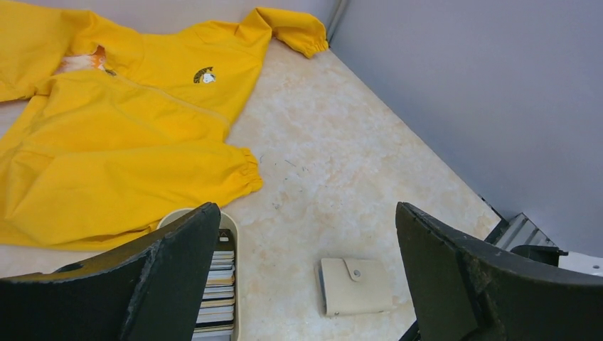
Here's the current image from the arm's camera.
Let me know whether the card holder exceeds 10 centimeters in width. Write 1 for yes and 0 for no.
0
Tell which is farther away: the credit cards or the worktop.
The worktop.
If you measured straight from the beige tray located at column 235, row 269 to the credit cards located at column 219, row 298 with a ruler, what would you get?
4.1 centimeters.
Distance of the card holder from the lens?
44.5 centimeters.
